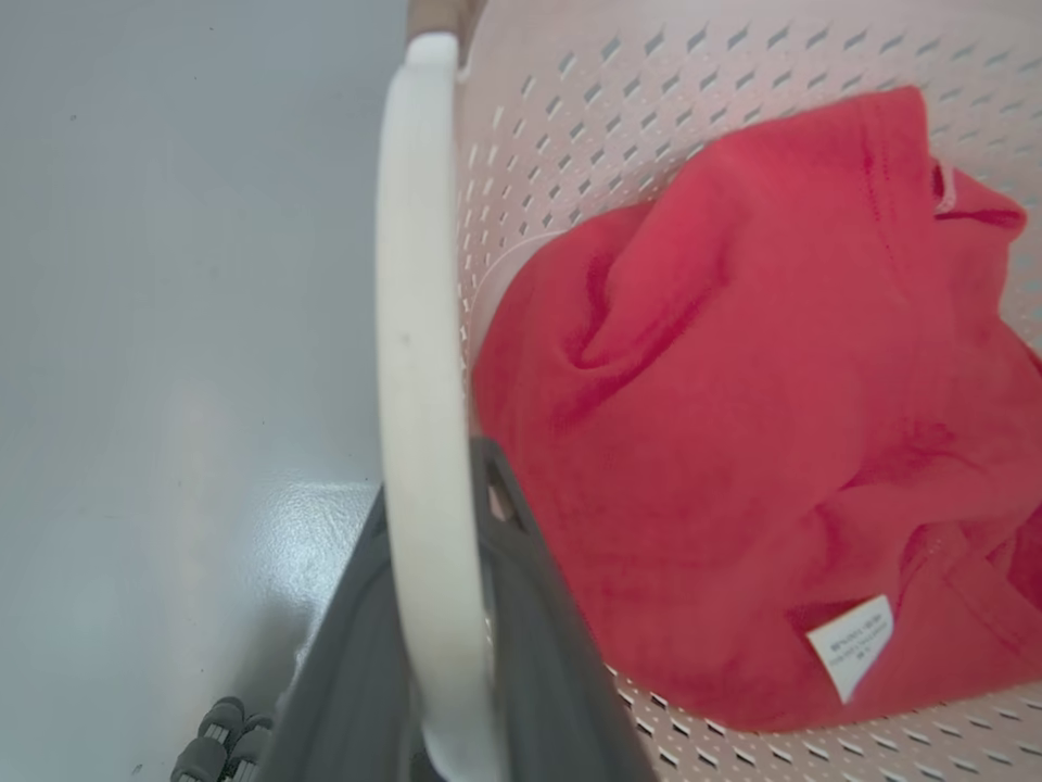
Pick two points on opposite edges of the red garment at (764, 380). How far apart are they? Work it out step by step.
Actual size ≈ 16.8 cm
Opposite edges: (710, 144), (844, 722)
Size in the image = √((844 - 710)² + (722 - 144)²) = 593 px
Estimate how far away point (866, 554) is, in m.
0.14
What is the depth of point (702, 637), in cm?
14.0
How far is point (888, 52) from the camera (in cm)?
13.7
